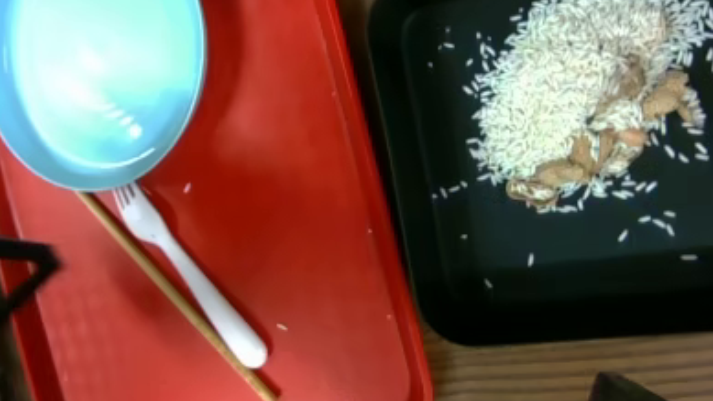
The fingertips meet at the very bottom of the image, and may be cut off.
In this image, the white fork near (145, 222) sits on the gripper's left.
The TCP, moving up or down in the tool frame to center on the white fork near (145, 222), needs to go 11.7 cm down.
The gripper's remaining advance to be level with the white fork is 27.4 cm.
